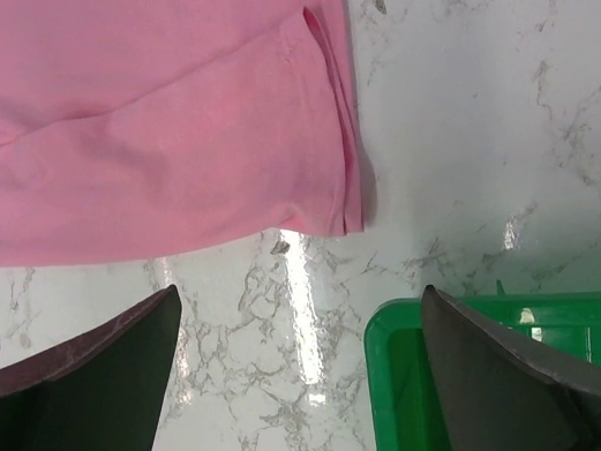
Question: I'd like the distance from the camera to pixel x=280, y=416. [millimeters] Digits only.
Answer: 299

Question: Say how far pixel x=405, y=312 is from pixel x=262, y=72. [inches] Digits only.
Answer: 6.5

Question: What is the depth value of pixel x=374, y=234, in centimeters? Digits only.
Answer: 26.3

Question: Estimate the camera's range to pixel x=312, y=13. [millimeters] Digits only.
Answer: 257

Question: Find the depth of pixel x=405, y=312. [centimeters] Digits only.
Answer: 20.0

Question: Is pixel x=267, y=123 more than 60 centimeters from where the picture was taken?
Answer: No

